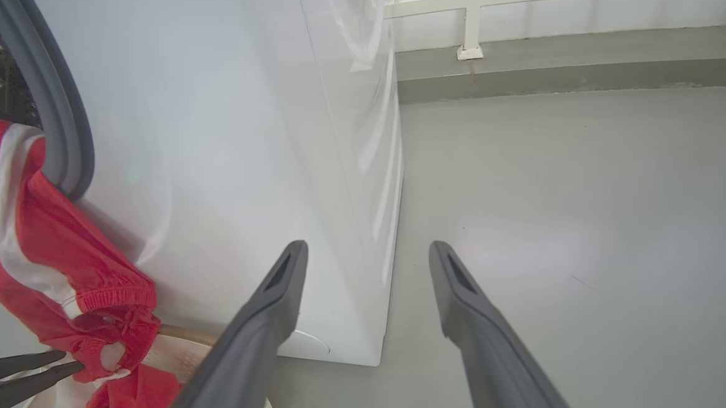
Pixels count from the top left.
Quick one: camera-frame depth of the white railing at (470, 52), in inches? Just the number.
40.4
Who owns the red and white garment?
The photo can't tell who owns the garment.
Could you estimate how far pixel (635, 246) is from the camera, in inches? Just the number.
20.2
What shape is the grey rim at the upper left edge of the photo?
The visible part of the rim is curved, like an arc of a circle.
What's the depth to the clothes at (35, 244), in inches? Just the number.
9.6
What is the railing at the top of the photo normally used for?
A railing is normally used to keep people from falling over an edge.
